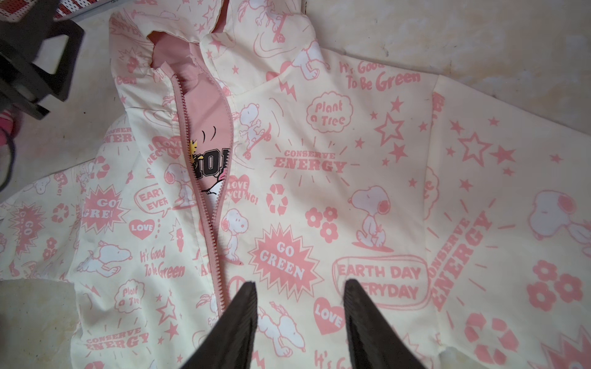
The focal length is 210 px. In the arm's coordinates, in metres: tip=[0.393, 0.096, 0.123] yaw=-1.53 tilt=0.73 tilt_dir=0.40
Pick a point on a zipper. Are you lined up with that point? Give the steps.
Zipper: pixel (183, 117)
Going straight down, the gripper lands at: (330, 266)
Error right in the picture ≈ -0.178 m
Error up in the picture ≈ 0.158 m
Picture right, in the arm's axes = (cos(yaw), sin(yaw)) = (cos(-1.53), sin(-1.53)) = (0.041, -0.999)
Picture up, in the arm's axes = (-sin(yaw), cos(yaw)) = (0.999, 0.041)
Move = error right × picture right + error up × picture up = -0.178 × (0.041, -0.999) + 0.158 × (0.999, 0.041) = (0.151, 0.184) m
New position = tip + move = (0.393, 0.096) + (0.151, 0.184) = (0.544, 0.280) m
Length of the move = √(0.151² + 0.184²) = 0.238 m
Lined up (within 0.02 m)? 0.238 ≥ 0.02, so no
